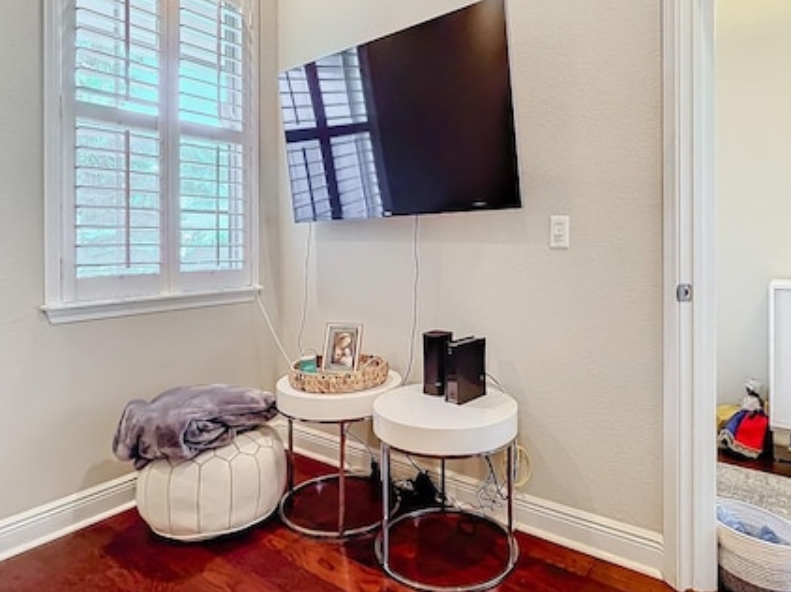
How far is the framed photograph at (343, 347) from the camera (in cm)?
214.5
